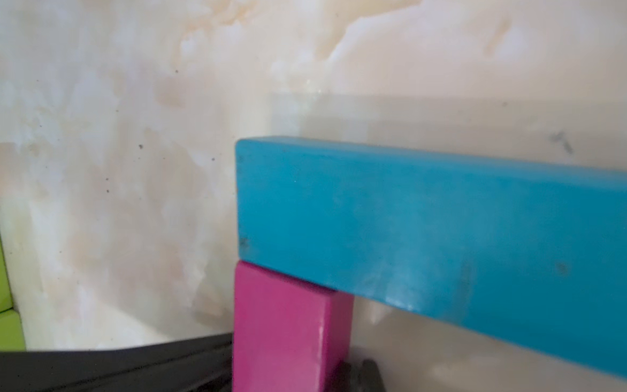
Which is closer to where the photo was taken from, point (503, 250) or point (116, 317)?
Point (503, 250)
distance point (146, 74) and point (8, 128)
(Unit: cm) Round it.
12 cm
farther from camera: point (583, 32) or point (146, 74)?
Point (146, 74)
Can you tell me whether point (536, 306) or point (8, 128) is closer to the camera?
Point (536, 306)
Tell me the distance from the camera to point (507, 232). (Unit: cm) Round it.
6 cm
distance point (583, 32) and point (536, 306)
(Unit: cm) Round it.
5 cm
